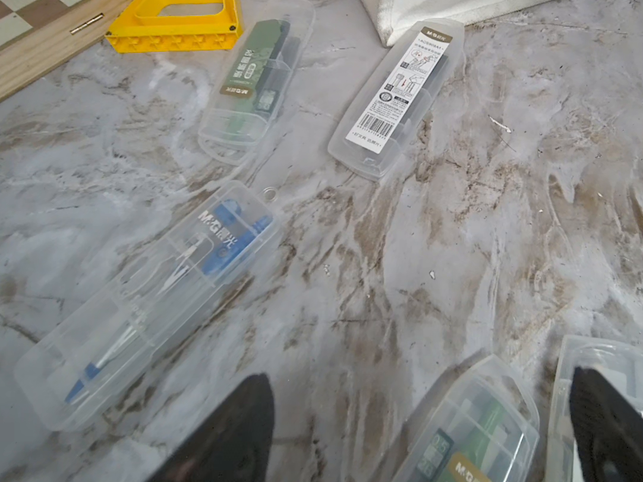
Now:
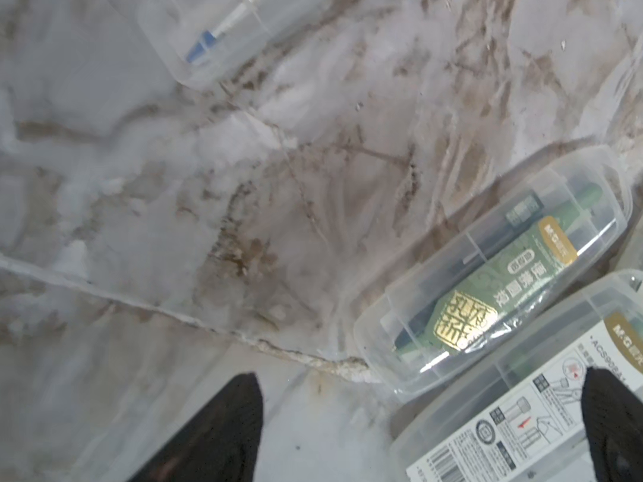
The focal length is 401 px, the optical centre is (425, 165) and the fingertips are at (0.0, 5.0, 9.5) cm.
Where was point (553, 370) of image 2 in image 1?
out of view
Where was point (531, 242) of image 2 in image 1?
out of view
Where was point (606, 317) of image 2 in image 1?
out of view
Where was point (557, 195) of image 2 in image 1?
[463, 424]
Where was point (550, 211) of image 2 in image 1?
[459, 446]
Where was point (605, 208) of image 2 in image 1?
[512, 423]
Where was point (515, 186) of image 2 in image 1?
[420, 429]
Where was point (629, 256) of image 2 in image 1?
[550, 470]
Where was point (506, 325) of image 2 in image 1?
out of view
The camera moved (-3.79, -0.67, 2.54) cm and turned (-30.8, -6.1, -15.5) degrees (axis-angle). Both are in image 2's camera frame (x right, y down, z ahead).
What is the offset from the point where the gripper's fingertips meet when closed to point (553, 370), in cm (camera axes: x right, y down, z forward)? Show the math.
Match in image 1: out of view, so can't triangulate
Depth by eye ≈ 15.9 cm
Right of the camera ≈ 5.1 cm
Down from the camera ≈ 7.6 cm
Offset = (right, down, depth) - fingertips = (5.1, 7.6, 15.9) - (0.0, 5.0, 9.5) = (5.1, 2.6, 6.4) cm
Would the fingertips close on that exact spot? no
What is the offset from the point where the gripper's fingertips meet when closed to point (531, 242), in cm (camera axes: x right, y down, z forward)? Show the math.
Match in image 1: out of view, so can't triangulate
Depth by eye ≈ 17.4 cm
Right of the camera ≈ 4.6 cm
Down from the camera ≈ 3.1 cm
Offset = (right, down, depth) - fingertips = (4.6, 3.1, 17.4) - (0.0, 5.0, 9.5) = (4.6, -1.9, 7.9) cm
Would the fingertips close on that exact spot? no
